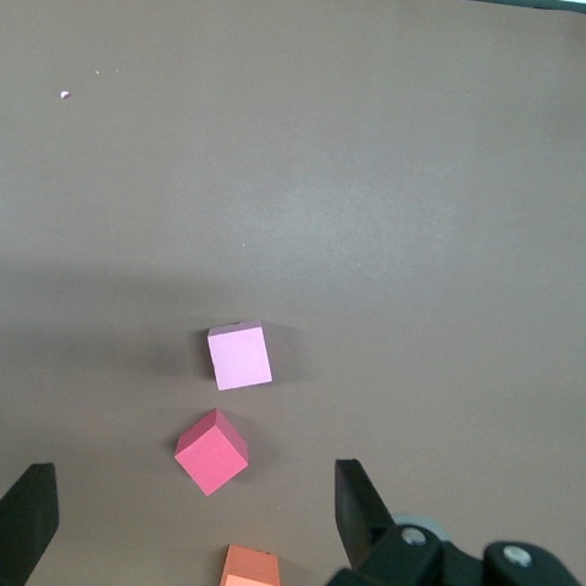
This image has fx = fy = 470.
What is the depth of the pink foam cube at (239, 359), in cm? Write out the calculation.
True size: about 6.8 cm
Edges: (233, 325), (245, 386)
Size in the image = sqrt((245 - 233)^2 + (386 - 325)^2) = 62 px
Distance = focal length * true size / size in the image = 470 * 6.8 / 62 = 51.5 cm
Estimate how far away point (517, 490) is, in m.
0.573
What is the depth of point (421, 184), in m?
0.541
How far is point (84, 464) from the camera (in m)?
0.585
